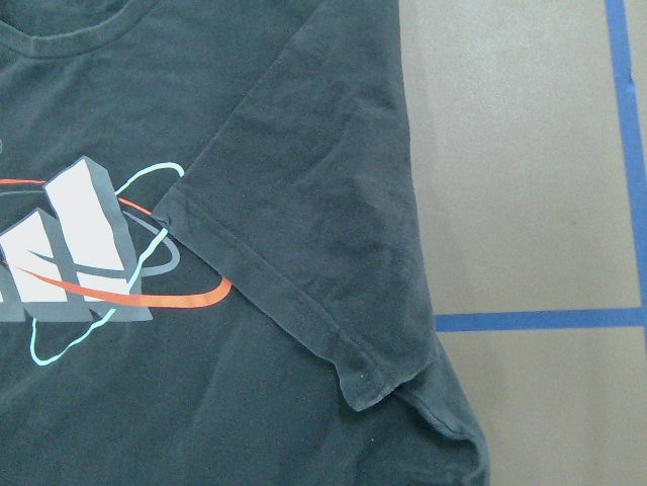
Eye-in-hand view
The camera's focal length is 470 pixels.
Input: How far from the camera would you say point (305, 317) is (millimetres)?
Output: 271
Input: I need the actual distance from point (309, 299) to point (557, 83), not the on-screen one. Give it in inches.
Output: 7.5
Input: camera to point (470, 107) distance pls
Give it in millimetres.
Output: 279
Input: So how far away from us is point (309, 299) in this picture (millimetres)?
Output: 271
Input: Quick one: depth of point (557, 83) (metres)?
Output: 0.271
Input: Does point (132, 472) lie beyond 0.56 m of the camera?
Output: No
